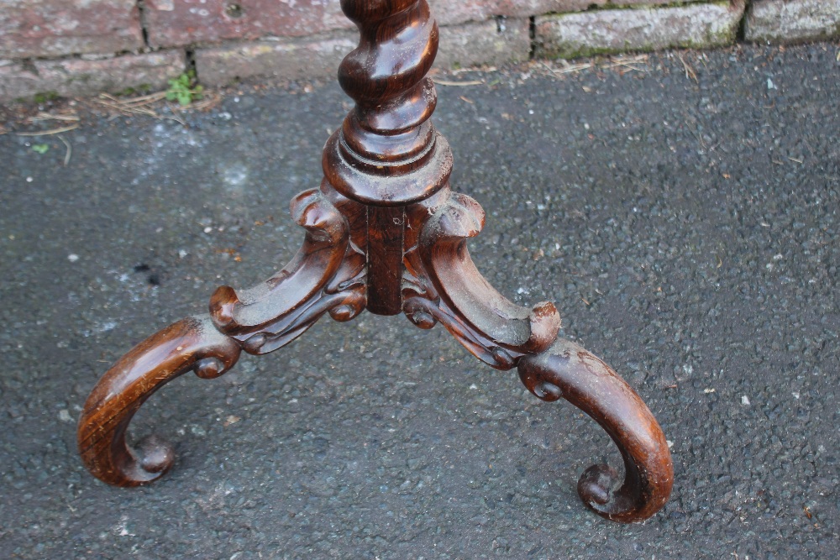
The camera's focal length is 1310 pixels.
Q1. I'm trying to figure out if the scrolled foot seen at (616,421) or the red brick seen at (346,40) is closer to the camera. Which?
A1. The scrolled foot

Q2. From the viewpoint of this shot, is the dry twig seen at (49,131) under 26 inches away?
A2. Nope

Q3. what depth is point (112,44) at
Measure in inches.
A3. 34 inches

